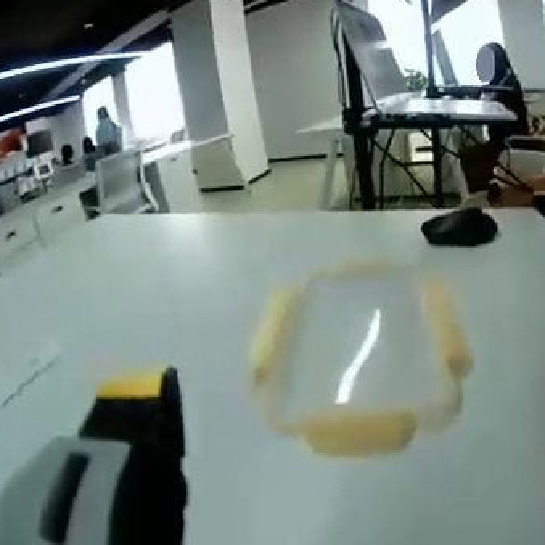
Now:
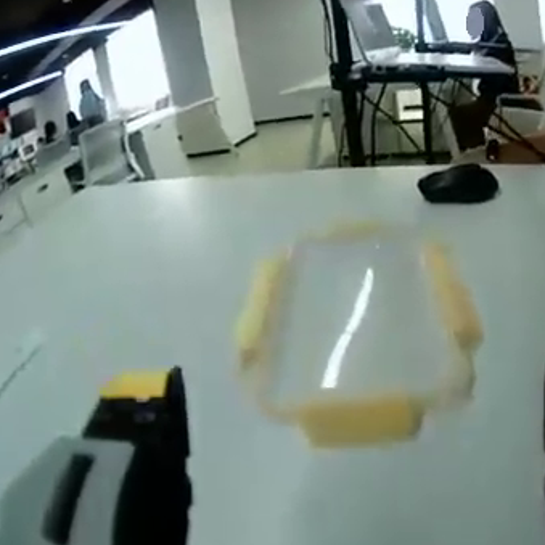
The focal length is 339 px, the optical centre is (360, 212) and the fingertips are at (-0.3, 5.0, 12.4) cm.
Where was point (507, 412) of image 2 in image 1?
[494, 429]
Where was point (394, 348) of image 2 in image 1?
[395, 372]
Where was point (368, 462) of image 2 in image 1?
[368, 471]
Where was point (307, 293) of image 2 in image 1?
[318, 323]
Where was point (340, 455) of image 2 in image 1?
[343, 465]
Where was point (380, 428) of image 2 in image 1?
[375, 442]
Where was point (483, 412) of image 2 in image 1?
[473, 429]
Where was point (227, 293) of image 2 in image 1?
[241, 321]
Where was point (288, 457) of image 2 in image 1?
[294, 466]
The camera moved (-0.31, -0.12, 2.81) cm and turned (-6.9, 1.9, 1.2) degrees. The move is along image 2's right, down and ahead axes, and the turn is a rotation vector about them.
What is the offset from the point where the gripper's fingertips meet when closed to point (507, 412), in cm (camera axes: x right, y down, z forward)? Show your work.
Match in image 1: (494, 429)
Lens distortion: too large to triangulate
Depth ~ 15.2 cm
Right of the camera ~ 8.2 cm
Down from the camera ~ 11.1 cm
Offset = (right, down, depth) - fingertips = (8.2, 11.1, 15.2) - (-0.3, 5.0, 12.4) = (8.5, 6.1, 2.8) cm
Would closing now pinch that exact spot? no
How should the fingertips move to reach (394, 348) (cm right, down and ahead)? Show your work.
Match in image 1: (395, 372)
Lens distortion: too large to triangulate
Depth ~ 21.1 cm
Right of the camera ~ 2.3 cm
Down from the camera ~ 8.9 cm
Offset = (right, down, depth) - fingertips = (2.3, 8.9, 21.1) - (-0.3, 5.0, 12.4) = (2.6, 3.9, 8.7) cm
Would closing now pinch that exact spot? no
